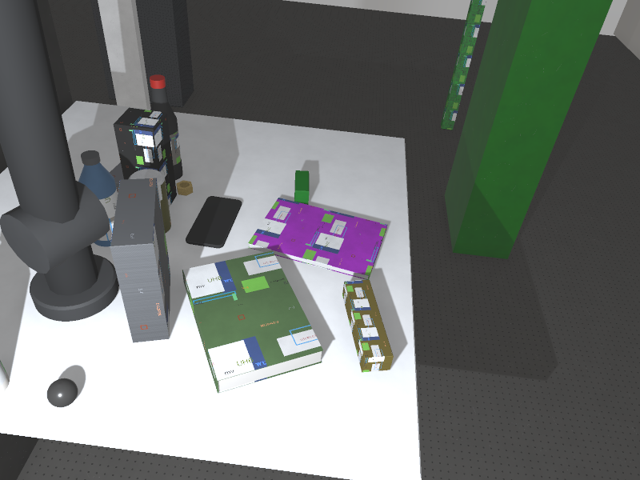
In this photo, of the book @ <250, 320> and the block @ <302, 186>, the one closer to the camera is the book.
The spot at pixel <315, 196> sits 1196 millimetres from the camera.
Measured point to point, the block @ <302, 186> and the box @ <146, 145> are 332 millimetres apart.
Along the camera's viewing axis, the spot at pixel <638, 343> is 1959 millimetres out.
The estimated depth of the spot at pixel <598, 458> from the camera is 1593 millimetres.
